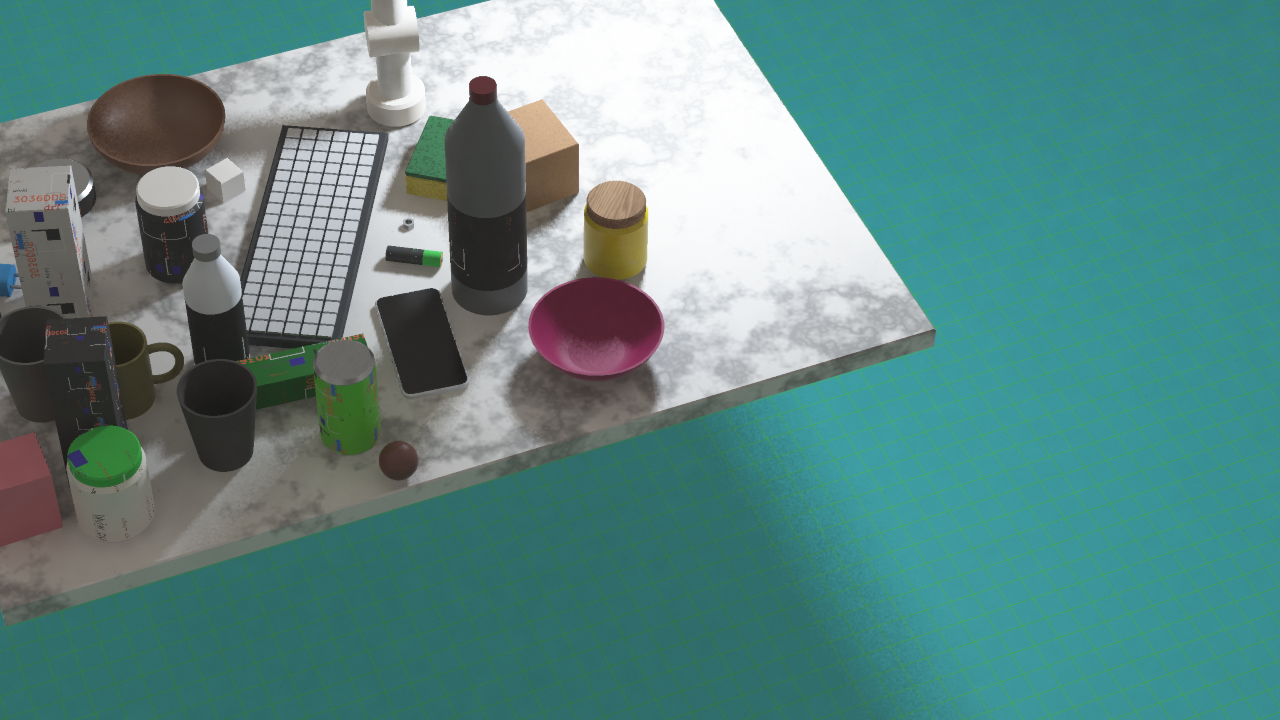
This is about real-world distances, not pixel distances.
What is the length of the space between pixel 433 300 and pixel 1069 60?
77.48 inches

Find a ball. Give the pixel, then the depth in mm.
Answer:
[398, 460], 2897 mm

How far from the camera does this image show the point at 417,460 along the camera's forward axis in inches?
114.72

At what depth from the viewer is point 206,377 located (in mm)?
2914

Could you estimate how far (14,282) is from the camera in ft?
10.223

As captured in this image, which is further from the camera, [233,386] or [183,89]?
[183,89]

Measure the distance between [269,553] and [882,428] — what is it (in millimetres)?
950

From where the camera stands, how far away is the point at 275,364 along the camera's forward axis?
2.990 metres

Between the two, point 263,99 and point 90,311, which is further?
point 263,99

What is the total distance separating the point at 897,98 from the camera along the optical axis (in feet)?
15.303

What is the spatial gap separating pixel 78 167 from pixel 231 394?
440 mm

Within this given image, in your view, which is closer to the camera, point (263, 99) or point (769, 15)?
point (263, 99)

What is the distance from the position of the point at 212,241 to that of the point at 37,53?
1.943 metres

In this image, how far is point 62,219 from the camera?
9.648 feet

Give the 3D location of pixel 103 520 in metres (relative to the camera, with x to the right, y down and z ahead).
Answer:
(-0.562, 0.168, 2.830)

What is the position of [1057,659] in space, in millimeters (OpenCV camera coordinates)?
(595, 427, 3851)

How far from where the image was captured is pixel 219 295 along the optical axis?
2920mm

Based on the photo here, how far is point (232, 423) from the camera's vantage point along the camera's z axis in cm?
286.5

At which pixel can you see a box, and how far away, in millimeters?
(81,377), 2789 millimeters
